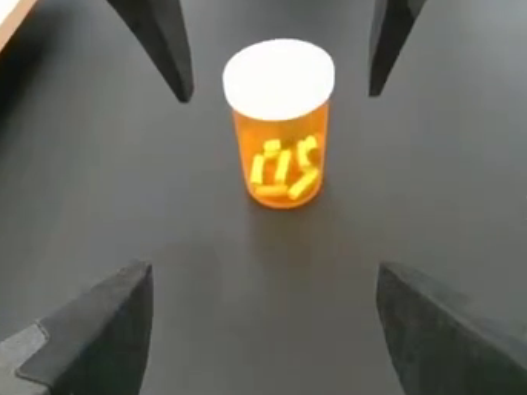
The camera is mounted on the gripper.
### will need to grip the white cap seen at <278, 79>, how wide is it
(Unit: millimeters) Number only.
45

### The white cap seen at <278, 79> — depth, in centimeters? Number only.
20.2

